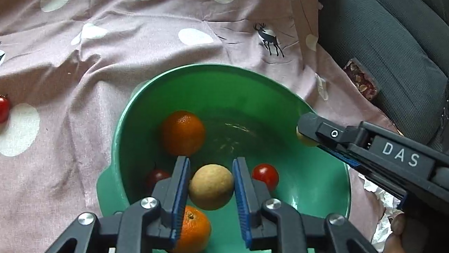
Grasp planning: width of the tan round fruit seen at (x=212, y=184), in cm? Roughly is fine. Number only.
2
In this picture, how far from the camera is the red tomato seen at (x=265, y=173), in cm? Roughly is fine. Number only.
20
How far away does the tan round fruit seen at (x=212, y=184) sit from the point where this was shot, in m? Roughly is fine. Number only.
0.10
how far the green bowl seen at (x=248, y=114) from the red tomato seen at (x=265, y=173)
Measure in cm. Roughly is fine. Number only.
8
